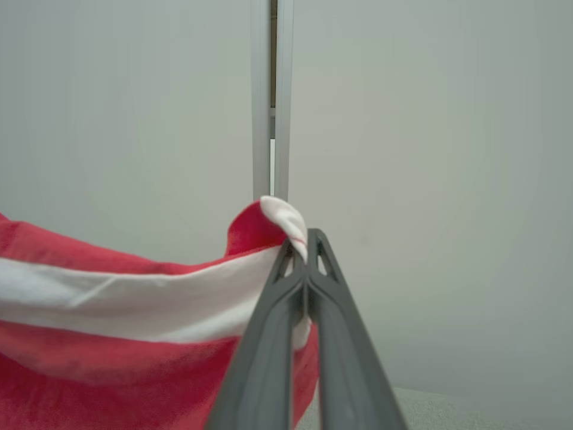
Q: From this vantage point, how far off is the point at <535, 313>?
A) 0.601 metres
B) 0.344 metres
C) 1.049 metres
D) 1.833 metres
A: A)
Q: From this vantage point, how far off is the point at <153, 135>?
A) 1.172 metres
B) 0.240 metres
C) 0.690 metres
D) 0.407 metres
A: C)
Q: From this vantage point, how far off is the point at <566, 255>?
A) 0.561 metres
B) 0.117 metres
C) 0.197 metres
D) 0.332 metres
A: A)
Q: From this vantage point, how far off is the point at <419, 273>?
A) 0.335 metres
B) 0.177 metres
C) 0.632 metres
A: C)
Q: From this vantage point, how far off is the point at <345, 208>?
A) 1.207 metres
B) 2.313 metres
C) 0.329 metres
D) 0.630 metres
A: D)
Q: From this vantage point, how far off is the point at <15, 106>?
A) 1.398 metres
B) 0.750 metres
A: B)
